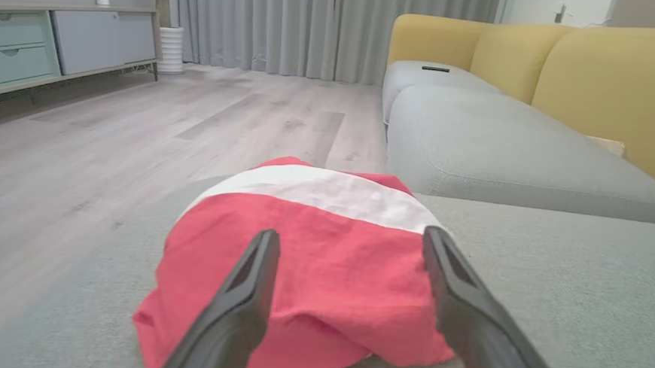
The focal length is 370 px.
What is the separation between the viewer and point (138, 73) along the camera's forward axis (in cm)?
316.7

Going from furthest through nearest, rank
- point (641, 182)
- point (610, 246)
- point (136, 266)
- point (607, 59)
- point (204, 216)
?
point (607, 59) → point (641, 182) → point (610, 246) → point (136, 266) → point (204, 216)

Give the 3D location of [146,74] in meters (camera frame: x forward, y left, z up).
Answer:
(3.145, 1.483, 0.895)

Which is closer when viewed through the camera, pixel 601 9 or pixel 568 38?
pixel 568 38

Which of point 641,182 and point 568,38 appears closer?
point 641,182

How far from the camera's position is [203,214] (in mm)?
237

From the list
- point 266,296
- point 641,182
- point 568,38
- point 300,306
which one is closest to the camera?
point 266,296

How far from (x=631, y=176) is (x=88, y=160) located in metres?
1.716

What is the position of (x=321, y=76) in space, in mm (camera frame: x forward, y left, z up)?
(3857, 59, 1100)

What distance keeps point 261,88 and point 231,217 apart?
299.9 cm

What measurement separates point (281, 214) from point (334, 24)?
148.67 inches

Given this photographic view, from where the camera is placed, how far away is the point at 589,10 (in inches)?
70.45

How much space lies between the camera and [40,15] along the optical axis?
72.96 inches

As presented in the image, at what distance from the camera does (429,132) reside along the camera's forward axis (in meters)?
0.934

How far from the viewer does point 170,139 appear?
1.732 metres

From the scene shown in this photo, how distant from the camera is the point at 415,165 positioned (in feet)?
2.708

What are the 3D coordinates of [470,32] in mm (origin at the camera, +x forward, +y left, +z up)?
(2673, -1039, 1101)

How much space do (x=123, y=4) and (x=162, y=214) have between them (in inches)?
127.32

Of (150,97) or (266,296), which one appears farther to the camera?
(150,97)

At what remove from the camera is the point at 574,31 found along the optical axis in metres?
1.466

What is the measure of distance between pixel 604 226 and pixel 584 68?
1.059m

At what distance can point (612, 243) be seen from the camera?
398 mm

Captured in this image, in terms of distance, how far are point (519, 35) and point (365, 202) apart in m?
2.048
